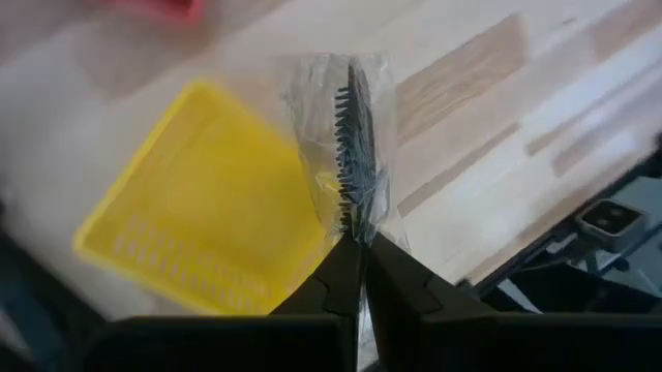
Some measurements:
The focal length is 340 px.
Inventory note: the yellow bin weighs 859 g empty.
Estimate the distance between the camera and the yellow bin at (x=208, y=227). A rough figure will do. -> Its depth is about 9 inches.
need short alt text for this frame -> Wrist view of a gripper holding a bagged dark item near a yellow bin.
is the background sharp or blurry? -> Blurry, out of focus
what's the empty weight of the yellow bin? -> The yellow bin weighs 859 g empty.
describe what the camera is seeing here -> A black gripper holds a clear plastic bag with a dark, jagged-edged strip in it, above a light wood surface with a blurry yellow bin on it.
